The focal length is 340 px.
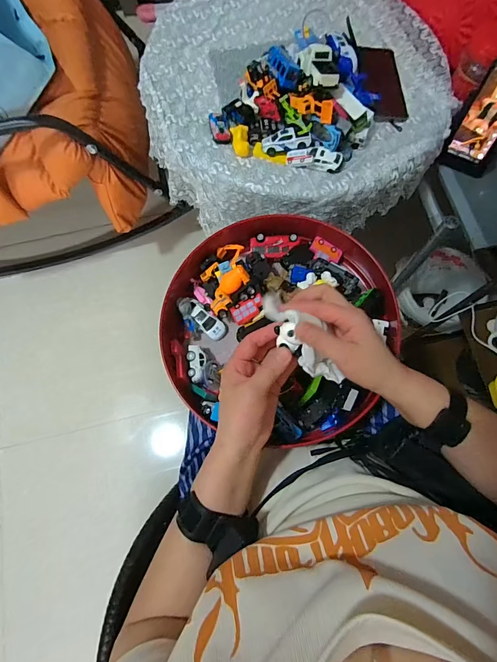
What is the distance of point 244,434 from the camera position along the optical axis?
352 millimetres

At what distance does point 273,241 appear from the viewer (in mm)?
530

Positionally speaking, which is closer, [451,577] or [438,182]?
[451,577]

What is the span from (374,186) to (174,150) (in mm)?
351

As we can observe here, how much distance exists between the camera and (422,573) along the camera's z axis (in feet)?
0.808

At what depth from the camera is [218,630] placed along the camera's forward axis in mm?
252

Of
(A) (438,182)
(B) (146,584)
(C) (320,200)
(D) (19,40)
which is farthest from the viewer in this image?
(D) (19,40)

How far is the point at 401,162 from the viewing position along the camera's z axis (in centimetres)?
57.5

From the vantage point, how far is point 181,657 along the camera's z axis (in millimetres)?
242

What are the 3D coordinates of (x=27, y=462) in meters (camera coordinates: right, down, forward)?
(-0.634, 0.383, 1.070)

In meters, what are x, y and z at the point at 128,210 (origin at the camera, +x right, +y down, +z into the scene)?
(-0.314, -0.325, 0.964)

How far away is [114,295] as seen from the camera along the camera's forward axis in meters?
1.229

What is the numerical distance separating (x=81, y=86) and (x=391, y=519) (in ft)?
3.423

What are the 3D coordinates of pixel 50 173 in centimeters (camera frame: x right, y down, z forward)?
(-44.4, -36.2, 84.1)

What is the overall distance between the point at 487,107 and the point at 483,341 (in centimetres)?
44.3

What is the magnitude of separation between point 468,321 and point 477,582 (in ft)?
1.990

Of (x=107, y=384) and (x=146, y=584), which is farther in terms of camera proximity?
(x=107, y=384)

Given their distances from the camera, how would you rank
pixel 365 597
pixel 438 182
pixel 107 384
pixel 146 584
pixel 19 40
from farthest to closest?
pixel 107 384 → pixel 19 40 → pixel 438 182 → pixel 146 584 → pixel 365 597

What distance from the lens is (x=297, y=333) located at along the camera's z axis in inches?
13.49

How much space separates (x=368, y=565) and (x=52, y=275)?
48.22 inches

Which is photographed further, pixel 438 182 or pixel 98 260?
pixel 98 260

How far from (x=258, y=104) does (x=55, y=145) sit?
0.473 metres

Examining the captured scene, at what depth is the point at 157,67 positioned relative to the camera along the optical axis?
0.657 m
